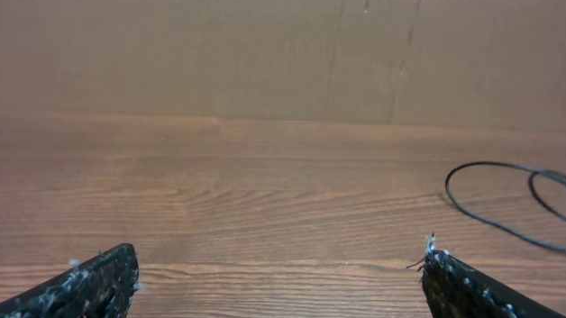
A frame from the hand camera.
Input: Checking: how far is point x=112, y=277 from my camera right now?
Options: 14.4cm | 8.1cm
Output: 8.1cm
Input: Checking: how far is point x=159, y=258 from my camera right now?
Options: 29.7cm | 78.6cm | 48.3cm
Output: 29.7cm
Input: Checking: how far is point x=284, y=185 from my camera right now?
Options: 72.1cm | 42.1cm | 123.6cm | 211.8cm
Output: 42.1cm
